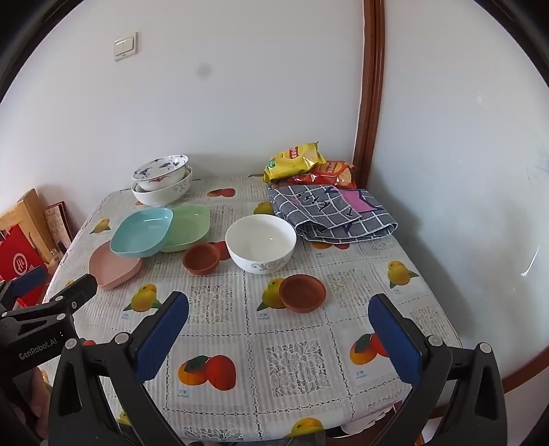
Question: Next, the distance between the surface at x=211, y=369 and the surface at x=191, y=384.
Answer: approx 3.8 cm

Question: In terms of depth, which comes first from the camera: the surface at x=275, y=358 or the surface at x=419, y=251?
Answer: The surface at x=275, y=358 is nearer the lens.

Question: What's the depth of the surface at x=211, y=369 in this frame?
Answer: I'd say 23.8 cm.

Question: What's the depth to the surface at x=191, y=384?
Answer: It's roughly 21.6 cm from the lens.

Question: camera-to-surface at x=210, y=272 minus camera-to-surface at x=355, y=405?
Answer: It's 15.7 cm farther away.

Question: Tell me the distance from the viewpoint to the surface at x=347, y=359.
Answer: The camera is 25.4 cm from the surface at x=347, y=359.

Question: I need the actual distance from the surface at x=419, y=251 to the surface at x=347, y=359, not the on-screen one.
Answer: Approximately 43.0 cm.

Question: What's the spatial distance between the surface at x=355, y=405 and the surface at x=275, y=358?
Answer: ~13.5 cm

